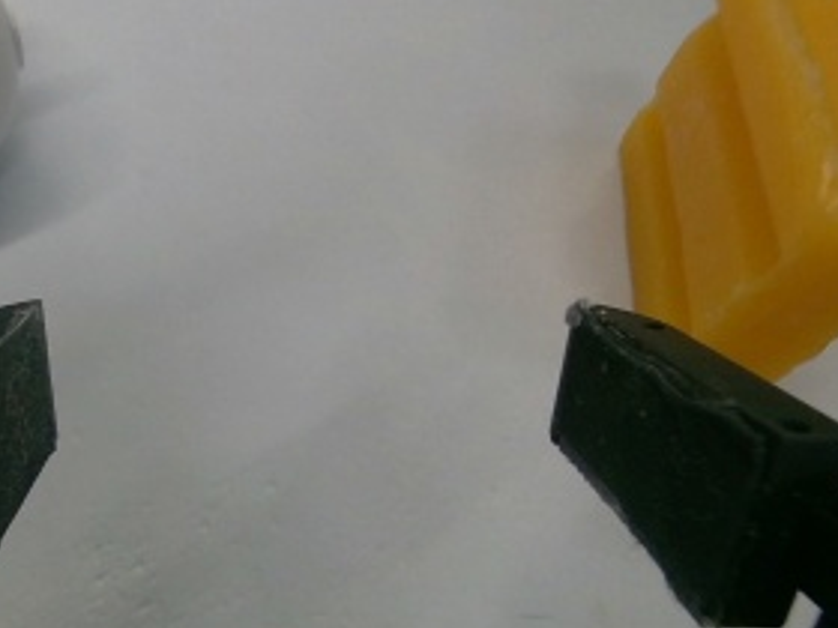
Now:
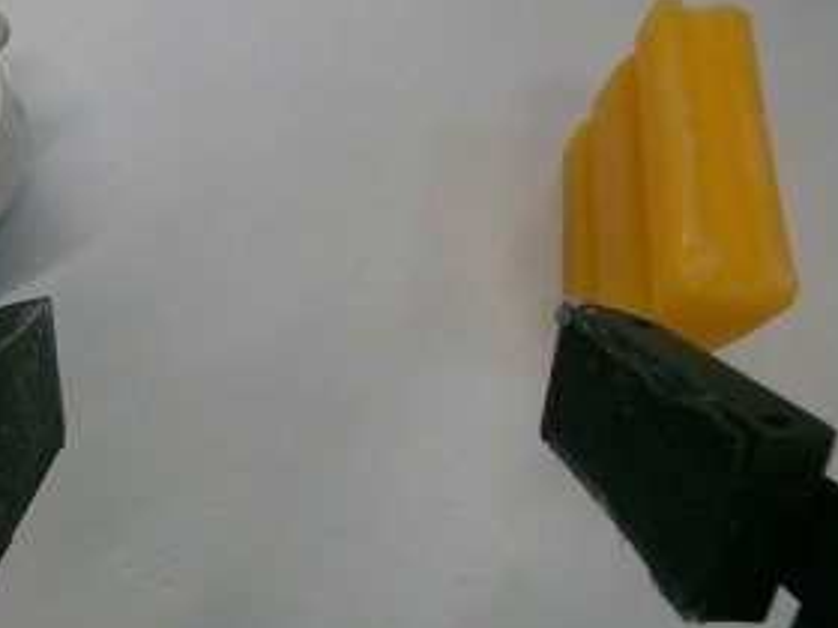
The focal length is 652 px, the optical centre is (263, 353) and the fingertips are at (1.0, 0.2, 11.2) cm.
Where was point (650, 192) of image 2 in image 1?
[758, 139]
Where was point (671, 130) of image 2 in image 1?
[785, 64]
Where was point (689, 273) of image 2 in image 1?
[837, 207]
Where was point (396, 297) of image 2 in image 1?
[435, 283]
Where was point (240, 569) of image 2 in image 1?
[242, 588]
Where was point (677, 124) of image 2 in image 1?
[792, 56]
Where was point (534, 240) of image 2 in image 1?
[592, 230]
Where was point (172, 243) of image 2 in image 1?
[180, 213]
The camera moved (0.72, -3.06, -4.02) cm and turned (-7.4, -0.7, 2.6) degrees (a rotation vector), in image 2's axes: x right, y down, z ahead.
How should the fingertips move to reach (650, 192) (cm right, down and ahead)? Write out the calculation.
Match in image 1: (758, 139)
Lens distortion: small
Without the rotation = (758, 139) rotated by (7.4, 0.7, -2.6) degrees = (786, 14)
Shift in y = 14 - 192 = -178 px
Pixels from centre = 14 - 353 = -339 px
Depth = (focal length * move down - pixels from centre * move ahead) / shift = (652 * (-3.06) - (-339) * (-4.02)) / (-178) = (-1995.12 - 1362.78) / (-178) = -3357.9 / (-178) = 18.9 cm
Right of the camera = (x - centre x) * depth / focal length = (650 - 263) * 18.9 / 652 = 11.2 cm
Down from the camera = (y - centre y) * depth / focal length = (192 - 353) * 18.9 / 652 = -4.7 cm
From the fingertips = (right, down, depth) - fingertips = (11.2, -4.7, 18.9) - (1.0, 0.2, 11.2) = (10.2, -4.9, 7.7) cm
Between the fingers? no
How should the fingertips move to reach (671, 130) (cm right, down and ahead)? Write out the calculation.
Match in image 1: (785, 64)
Lens distortion: small
Without the rotation = (785, 64) rotated by (7.4, 0.7, -2.6) degrees = (820, -74)
Shift in y = -74 - 130 = -204 px
Pixels from centre = -74 - 353 = -427 px
Depth = (focal length * move down - pixels from centre * move ahead) / shift = (652 * (-3.06) - (-427) * (-4.02)) / (-204) = (-1995.12 - 1716.54) / (-204) = -3711.66 / (-204) = 18.2 cm
Right of the camera = (x - centre x) * depth / focal length = (671 - 263) * 18.2 / 652 = 11.4 cm
Down from the camera = (y - centre y) * depth / focal length = (130 - 353) * 18.2 / 652 = -6.2 cm
From the fingertips = (right, down, depth) - fingertips = (11.4, -6.2, 18.2) - (1.0, 0.2, 11.2) = (10.4, -6.4, 7.0) cm
Between the fingers? no
